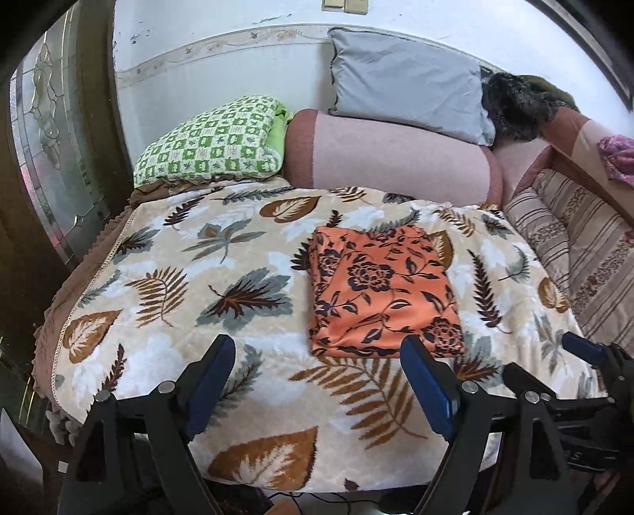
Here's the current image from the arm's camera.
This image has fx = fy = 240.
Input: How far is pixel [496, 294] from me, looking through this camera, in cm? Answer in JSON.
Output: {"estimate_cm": 41.4}
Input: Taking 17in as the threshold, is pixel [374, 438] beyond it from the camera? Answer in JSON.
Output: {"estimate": false}
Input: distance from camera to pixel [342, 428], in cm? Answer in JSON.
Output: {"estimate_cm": 25.6}
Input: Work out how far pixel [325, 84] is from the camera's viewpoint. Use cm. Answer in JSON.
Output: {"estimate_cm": 73.4}
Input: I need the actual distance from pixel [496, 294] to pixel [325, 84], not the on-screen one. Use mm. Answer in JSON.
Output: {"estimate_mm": 909}
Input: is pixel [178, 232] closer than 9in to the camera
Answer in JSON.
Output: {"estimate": false}
